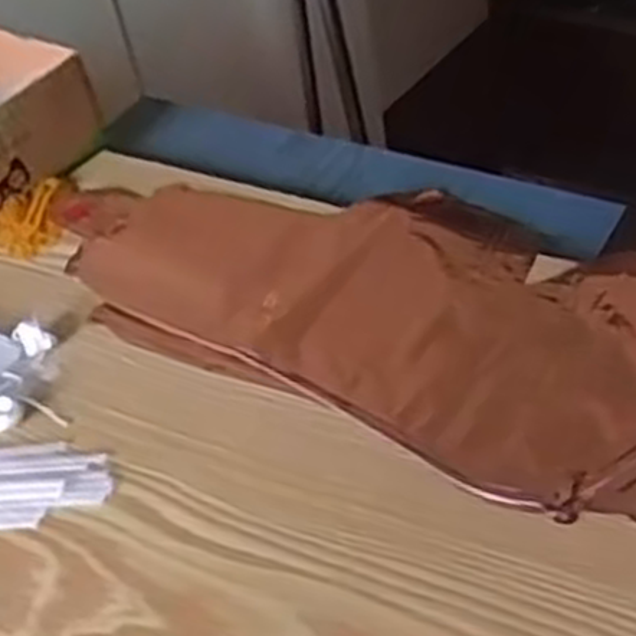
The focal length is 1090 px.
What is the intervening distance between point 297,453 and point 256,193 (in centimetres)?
23.1

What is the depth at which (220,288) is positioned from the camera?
2.183ft

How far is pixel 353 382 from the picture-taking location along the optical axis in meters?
0.595

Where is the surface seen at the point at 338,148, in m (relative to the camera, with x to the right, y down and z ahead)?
(0.016, -0.125, 0.809)

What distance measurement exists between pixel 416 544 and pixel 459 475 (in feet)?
0.144

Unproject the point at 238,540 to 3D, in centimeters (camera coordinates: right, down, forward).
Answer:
(-3.8, 10.8, 53.3)

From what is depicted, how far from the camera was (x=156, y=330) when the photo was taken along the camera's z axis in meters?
0.649

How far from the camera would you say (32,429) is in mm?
606

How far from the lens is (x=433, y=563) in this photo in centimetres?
50.4

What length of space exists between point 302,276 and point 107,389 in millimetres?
128

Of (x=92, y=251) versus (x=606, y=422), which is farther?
(x=92, y=251)

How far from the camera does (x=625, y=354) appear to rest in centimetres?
57.9

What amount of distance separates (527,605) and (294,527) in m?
0.121

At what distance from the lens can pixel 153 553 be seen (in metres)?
0.536

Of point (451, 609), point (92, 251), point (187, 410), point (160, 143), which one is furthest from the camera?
point (160, 143)

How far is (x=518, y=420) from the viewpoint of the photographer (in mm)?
545

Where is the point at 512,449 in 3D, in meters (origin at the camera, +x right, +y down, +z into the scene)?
(0.097, 0.066, 0.534)

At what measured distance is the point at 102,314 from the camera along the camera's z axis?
0.670 metres

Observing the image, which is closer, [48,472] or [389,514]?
[389,514]

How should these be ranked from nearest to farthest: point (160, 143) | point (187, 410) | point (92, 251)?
1. point (187, 410)
2. point (92, 251)
3. point (160, 143)

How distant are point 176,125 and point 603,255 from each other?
0.357 m

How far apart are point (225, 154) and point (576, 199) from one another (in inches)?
10.65

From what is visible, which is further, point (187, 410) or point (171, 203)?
point (171, 203)
